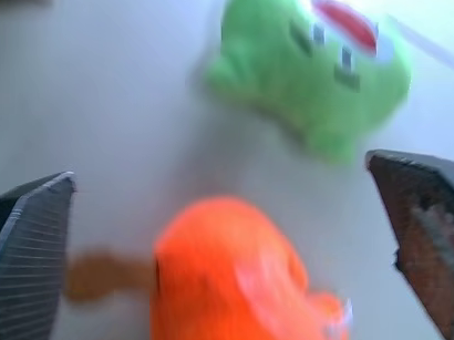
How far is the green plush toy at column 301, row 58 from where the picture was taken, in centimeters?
Looks like 19.6cm.
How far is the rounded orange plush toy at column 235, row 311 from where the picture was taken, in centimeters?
Looks like 13.4cm.
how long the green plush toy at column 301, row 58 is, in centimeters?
around 9.4cm
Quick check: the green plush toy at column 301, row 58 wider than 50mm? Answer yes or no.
Yes.
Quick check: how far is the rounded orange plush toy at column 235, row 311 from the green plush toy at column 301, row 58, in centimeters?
Estimated: 11.6cm.
